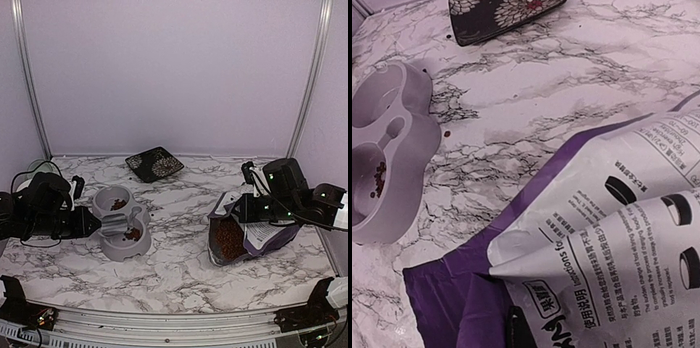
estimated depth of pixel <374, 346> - 29 cm
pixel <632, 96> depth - 31 cm
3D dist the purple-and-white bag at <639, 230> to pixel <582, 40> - 34 cm
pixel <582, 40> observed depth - 36 cm
